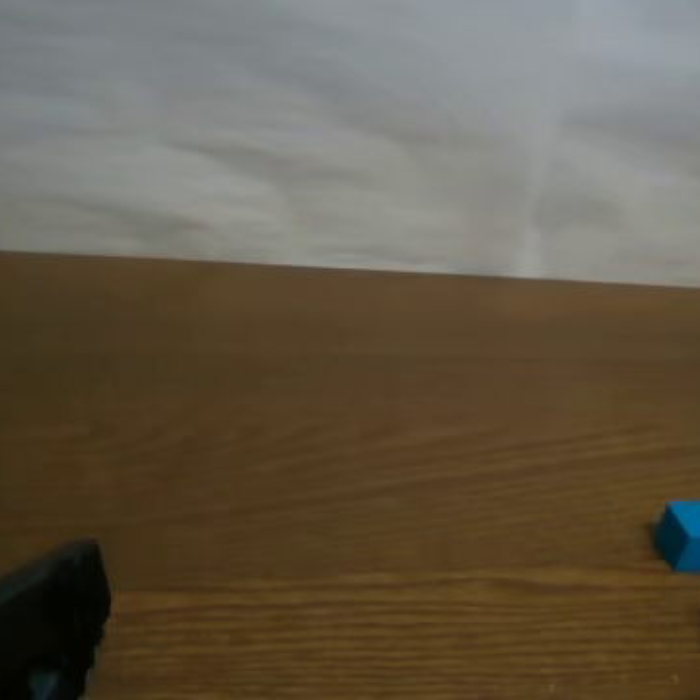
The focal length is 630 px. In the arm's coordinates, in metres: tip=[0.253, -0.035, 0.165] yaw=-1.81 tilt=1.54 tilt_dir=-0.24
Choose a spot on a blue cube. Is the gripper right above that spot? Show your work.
Blue cube: at (693, 535)
Spot straight below the gripper: below the image
Offset right in the image ≈ 0.161 m
Offset up in the image ≈ 0.188 m
Image right, in the arm's axes = (cos(yaw), sin(yaw)) = (cos(-1.81), sin(-1.81)) = (-0.237, -0.972)
Image up, in the arm's axes = (-sin(yaw), cos(yaw)) = (0.972, -0.237)
Move = offset right × image right + offset up × image up = 0.161 × (-0.237, -0.972) + 0.188 × (0.972, -0.237) = (0.145, -0.201) m
Goal = tip + move = (0.253, -0.035) + (0.145, -0.201) = (0.398, -0.236) m
Distance to move = √(0.145² + (-0.201)²) = 0.248 m
Lined up (within 0.02 m)? 0.248 ≥ 0.02, so no
